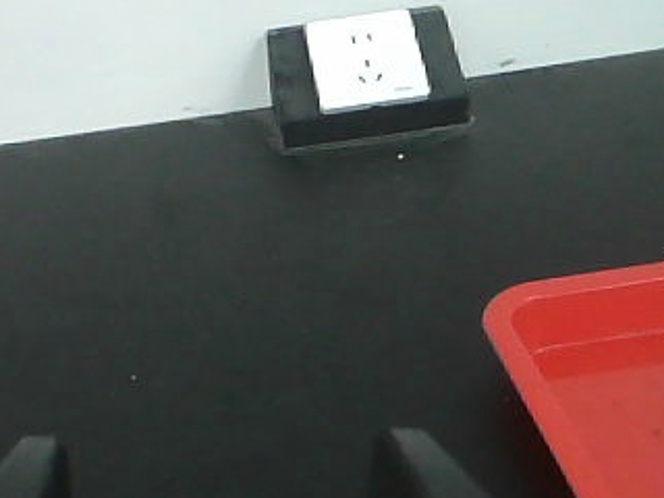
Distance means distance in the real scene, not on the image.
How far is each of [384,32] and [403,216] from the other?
0.198 meters

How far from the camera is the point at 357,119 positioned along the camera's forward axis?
0.798 metres

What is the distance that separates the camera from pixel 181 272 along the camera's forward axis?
661 mm

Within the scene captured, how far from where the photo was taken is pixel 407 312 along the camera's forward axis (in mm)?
606

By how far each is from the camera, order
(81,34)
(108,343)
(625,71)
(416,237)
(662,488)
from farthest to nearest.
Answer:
(625,71)
(81,34)
(416,237)
(108,343)
(662,488)

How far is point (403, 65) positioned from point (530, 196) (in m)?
0.168

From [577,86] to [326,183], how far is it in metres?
0.243

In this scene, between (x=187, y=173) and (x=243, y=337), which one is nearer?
(x=243, y=337)

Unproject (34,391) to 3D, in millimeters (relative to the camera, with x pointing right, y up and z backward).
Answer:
(-167, -80, -563)

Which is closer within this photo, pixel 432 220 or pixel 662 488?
pixel 662 488

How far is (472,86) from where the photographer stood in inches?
34.52

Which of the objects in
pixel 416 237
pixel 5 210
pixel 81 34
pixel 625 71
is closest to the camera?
pixel 416 237

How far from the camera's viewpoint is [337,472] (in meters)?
0.496

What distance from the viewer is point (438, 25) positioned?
0.841m

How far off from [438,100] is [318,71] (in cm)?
9.6

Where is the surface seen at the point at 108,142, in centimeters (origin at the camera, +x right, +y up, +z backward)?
(-18.6, 9.0, -84.4)

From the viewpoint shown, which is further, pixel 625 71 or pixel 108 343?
pixel 625 71

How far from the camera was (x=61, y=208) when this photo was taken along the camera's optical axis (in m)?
0.747

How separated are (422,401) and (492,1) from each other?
1.460 ft

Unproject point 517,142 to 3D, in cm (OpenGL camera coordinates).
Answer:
(13.7, 8.0, -78.2)

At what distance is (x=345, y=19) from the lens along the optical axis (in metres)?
0.835

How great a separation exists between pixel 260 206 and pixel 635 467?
0.334 m

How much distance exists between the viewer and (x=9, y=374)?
578 millimetres
